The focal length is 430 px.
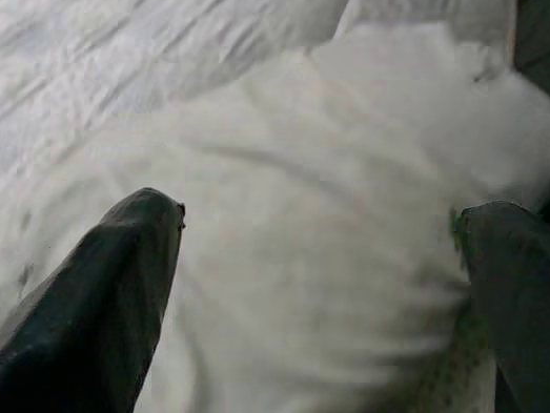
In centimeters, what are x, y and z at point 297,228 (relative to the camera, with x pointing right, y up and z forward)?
(1.5, -1.5, 28.2)

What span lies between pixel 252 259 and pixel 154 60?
382mm

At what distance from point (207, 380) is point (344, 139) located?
194 mm

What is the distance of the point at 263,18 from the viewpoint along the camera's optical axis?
65.0cm

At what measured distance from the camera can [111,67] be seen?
0.52 meters

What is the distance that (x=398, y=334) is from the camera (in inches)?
10.88

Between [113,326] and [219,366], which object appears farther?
[219,366]

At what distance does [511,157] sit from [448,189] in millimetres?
90

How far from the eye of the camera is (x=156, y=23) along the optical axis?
585 millimetres

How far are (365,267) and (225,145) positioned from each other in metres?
0.13

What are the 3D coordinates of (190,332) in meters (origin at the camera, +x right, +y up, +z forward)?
(-0.047, -0.071, 0.246)

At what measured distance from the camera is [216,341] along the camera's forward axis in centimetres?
24.6

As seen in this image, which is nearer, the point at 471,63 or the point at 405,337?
the point at 405,337

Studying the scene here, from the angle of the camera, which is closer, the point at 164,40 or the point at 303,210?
the point at 303,210

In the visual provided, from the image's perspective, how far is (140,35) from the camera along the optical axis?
22.28 inches

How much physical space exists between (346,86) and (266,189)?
0.14 meters

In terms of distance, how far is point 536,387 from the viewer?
0.07 m

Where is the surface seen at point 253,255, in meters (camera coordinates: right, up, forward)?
(-0.013, -0.031, 0.270)

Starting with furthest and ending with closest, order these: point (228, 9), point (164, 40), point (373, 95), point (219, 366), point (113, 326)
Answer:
point (228, 9) → point (164, 40) → point (373, 95) → point (219, 366) → point (113, 326)

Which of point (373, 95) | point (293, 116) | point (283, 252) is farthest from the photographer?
point (373, 95)

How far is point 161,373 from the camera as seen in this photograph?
238 millimetres

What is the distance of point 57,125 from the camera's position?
1.518ft

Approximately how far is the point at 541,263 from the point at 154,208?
7.3cm
